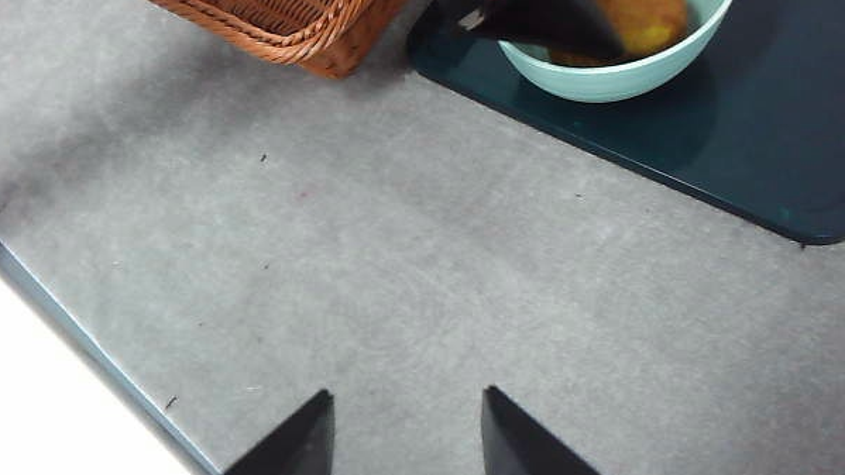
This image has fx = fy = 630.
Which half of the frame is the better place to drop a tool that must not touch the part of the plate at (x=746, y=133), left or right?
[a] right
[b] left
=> [b]
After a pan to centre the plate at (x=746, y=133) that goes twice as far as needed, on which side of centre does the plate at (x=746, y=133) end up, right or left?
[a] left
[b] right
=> [a]
